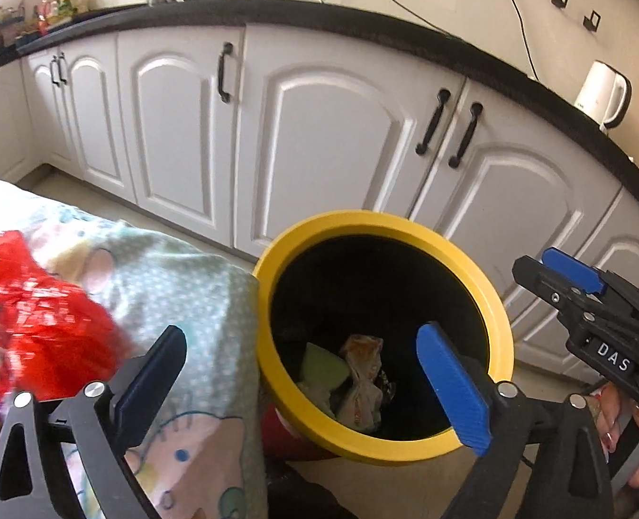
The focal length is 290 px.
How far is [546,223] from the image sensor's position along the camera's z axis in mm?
443

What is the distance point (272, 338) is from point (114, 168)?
0.898m

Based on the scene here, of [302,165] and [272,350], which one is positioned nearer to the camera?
[272,350]

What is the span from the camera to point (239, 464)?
123 mm

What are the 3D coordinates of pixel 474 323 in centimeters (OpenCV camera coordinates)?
(17.9, 7.3, 29.7)

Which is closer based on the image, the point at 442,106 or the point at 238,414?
the point at 238,414

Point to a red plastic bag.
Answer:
(38, 310)

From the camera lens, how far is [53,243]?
6.18 inches

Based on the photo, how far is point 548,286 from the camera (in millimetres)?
129

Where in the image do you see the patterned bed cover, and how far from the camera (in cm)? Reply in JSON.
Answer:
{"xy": [185, 281], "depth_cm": 17.3}

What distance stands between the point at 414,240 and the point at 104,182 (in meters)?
1.043

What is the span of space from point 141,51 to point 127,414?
2.443 feet

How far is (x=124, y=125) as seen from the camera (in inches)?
24.33

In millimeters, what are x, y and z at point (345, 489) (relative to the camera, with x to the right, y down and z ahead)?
(72, 536, 523)

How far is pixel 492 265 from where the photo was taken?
553 mm

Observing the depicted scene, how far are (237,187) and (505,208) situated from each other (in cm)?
57.7

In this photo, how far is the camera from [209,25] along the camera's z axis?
0.393 meters

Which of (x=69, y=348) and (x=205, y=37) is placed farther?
(x=205, y=37)

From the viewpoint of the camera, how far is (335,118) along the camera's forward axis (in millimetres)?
471
